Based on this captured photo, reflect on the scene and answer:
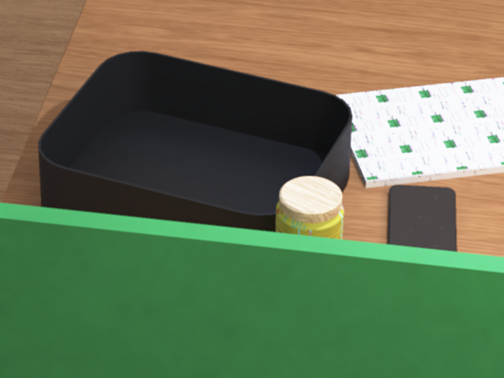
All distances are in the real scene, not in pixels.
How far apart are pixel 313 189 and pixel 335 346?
0.381m

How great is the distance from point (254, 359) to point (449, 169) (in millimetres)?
646

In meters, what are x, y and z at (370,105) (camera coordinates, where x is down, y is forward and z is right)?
(-0.096, 2.409, 0.137)

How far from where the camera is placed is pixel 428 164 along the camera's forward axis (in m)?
2.317

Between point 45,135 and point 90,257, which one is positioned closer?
point 90,257

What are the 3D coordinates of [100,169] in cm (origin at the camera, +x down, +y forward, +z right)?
(-2.1, 231.0, -16.8)

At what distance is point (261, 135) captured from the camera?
7.756ft

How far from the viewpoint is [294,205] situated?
2.040m

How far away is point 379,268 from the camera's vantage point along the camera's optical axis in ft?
5.407

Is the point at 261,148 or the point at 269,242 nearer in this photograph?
the point at 269,242

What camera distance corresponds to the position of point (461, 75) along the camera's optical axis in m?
2.483

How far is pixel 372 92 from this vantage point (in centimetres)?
243.2

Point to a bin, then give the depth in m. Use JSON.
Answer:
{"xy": [190, 142], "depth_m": 2.355}

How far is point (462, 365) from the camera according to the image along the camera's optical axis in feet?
5.556

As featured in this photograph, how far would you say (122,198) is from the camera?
2167mm

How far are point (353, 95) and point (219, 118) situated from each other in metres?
0.167

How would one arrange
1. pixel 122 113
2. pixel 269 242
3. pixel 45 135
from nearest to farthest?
pixel 269 242
pixel 45 135
pixel 122 113

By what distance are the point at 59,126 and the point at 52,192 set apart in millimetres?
89
